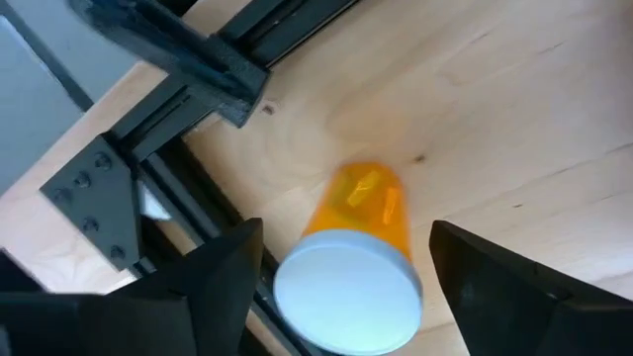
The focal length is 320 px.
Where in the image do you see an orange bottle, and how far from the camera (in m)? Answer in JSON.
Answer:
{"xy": [353, 259], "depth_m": 0.089}

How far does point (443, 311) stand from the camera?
6.89 inches

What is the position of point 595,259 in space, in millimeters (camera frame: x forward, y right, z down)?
(143, 125, 36)

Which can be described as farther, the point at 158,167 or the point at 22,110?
the point at 22,110

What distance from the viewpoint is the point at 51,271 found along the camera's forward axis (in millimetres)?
239

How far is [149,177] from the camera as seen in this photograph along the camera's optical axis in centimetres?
15.3

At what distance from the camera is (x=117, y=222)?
0.542 ft

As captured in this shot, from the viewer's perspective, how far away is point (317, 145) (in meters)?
0.148

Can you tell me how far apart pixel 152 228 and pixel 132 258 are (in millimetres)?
20

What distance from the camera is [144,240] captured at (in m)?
0.181

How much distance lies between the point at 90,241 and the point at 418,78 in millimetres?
189

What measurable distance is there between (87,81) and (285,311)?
143.6cm

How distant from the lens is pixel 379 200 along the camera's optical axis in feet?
0.387

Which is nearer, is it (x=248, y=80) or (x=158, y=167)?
(x=248, y=80)

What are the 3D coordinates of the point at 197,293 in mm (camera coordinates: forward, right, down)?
(61, -23, 21)

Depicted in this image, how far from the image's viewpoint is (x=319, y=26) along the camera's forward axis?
0.370 ft

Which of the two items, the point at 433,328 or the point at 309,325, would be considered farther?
the point at 433,328

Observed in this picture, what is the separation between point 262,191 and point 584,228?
149 millimetres
